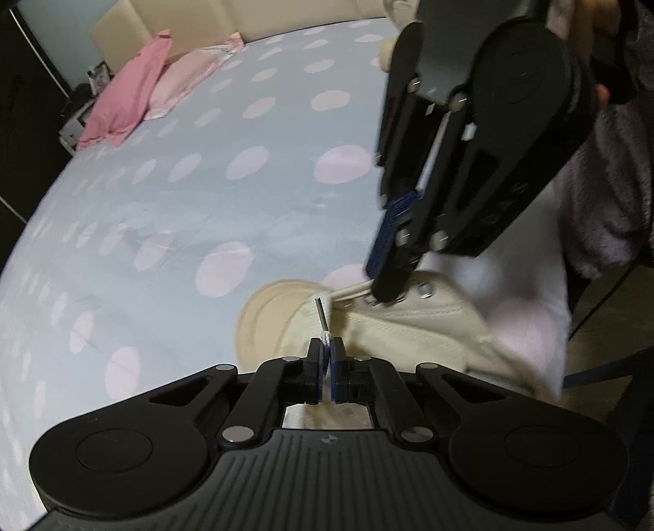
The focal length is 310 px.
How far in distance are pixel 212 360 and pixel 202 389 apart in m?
0.201

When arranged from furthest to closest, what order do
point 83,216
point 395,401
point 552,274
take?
1. point 83,216
2. point 552,274
3. point 395,401

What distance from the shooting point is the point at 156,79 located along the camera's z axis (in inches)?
29.55

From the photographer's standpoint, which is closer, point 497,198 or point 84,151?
point 497,198

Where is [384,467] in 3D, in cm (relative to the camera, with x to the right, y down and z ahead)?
(1.0, 3.6, 4.7)

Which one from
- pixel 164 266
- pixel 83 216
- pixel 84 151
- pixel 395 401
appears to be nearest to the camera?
pixel 395 401

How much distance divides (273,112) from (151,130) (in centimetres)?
45.6

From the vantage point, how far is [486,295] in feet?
0.761

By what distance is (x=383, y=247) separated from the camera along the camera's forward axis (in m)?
0.151

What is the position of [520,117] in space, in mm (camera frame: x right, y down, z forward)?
(52, -42, 62)

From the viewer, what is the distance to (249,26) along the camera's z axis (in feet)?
2.626

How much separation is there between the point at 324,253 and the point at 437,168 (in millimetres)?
199

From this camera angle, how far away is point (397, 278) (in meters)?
0.156

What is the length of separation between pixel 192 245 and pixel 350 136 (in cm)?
25.3

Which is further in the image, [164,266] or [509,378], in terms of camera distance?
[164,266]

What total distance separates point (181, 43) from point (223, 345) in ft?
4.144

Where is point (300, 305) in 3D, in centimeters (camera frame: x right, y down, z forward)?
(-1.9, 2.4, 20.8)

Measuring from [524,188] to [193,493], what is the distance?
10.7 centimetres

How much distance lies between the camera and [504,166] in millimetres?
71

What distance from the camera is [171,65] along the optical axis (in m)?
0.776

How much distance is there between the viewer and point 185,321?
30.0 cm

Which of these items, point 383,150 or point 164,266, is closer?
point 383,150

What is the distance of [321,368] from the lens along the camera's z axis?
118 millimetres
